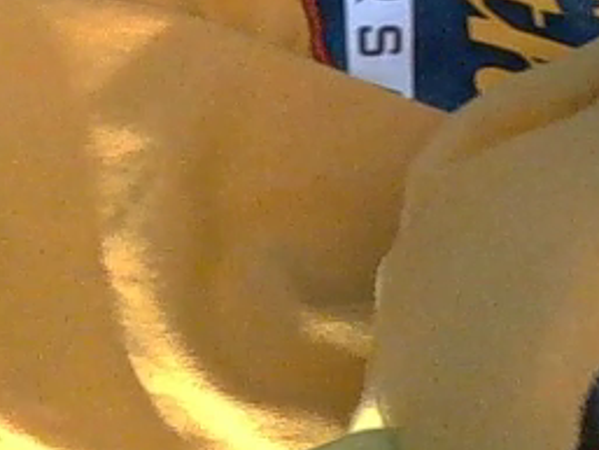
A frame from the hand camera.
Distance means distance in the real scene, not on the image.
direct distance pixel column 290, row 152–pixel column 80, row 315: 6.1 cm
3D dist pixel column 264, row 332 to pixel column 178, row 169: 4.3 cm
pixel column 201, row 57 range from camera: 22.5 cm
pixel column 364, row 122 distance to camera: 23.0 cm
